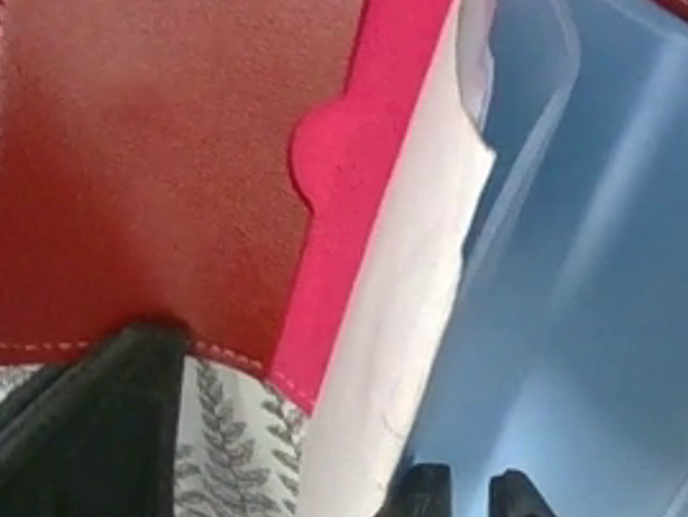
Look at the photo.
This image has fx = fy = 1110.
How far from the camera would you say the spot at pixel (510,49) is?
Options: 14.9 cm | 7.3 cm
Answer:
14.9 cm
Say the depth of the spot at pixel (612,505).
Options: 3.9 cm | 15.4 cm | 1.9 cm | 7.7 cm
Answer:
15.4 cm
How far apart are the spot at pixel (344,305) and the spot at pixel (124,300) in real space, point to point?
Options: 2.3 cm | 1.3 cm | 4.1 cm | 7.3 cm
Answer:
4.1 cm
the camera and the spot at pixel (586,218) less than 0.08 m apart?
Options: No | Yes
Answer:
No
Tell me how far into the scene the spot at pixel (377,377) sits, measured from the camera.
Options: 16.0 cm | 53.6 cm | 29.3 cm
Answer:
16.0 cm
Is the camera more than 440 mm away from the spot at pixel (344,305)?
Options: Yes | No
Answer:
No
